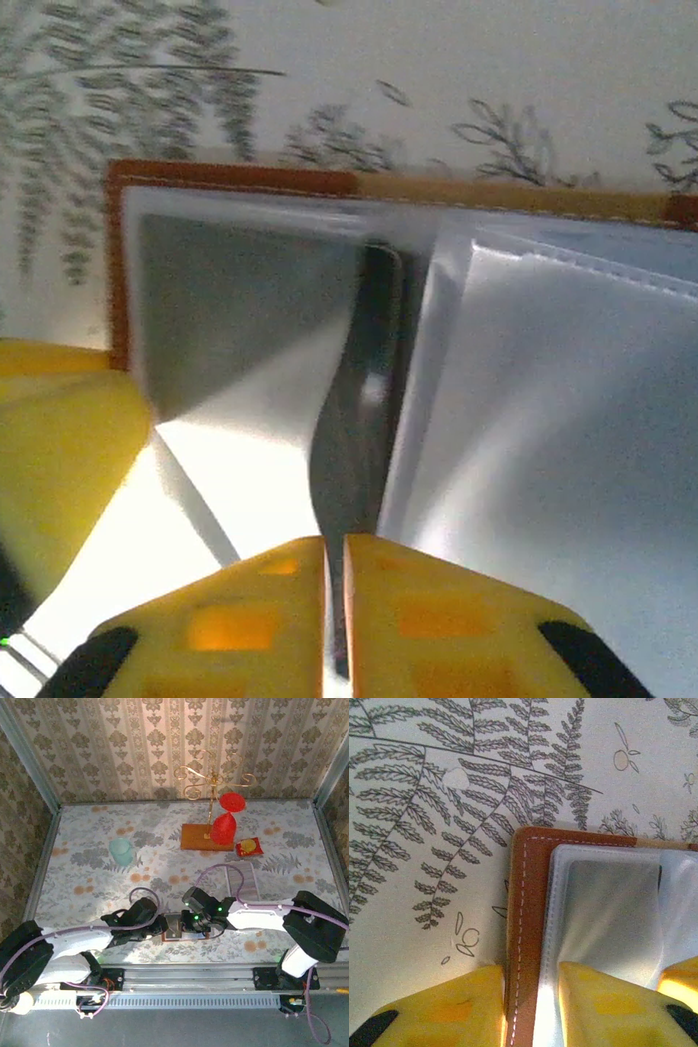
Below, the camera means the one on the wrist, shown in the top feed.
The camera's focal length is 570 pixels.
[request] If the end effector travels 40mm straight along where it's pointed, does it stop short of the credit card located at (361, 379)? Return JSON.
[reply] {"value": false}
